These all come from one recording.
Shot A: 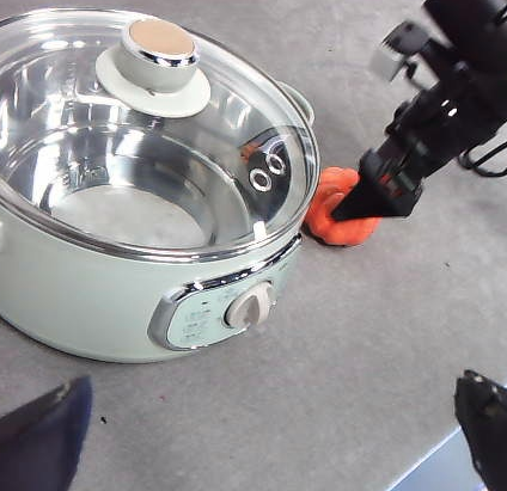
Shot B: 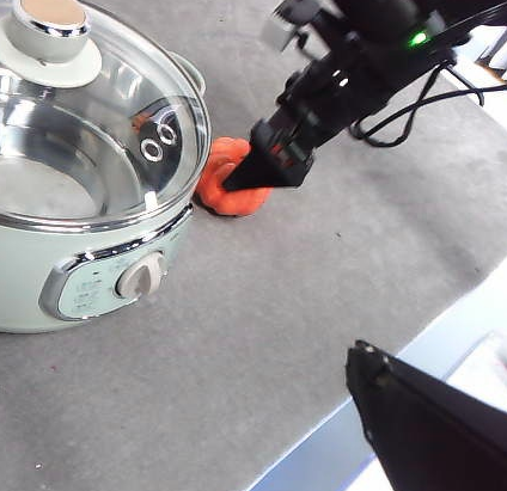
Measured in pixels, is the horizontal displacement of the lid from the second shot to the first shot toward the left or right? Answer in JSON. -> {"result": "right"}
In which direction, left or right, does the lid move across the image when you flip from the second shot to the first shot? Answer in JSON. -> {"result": "right"}
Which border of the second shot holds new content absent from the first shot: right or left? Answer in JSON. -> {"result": "right"}
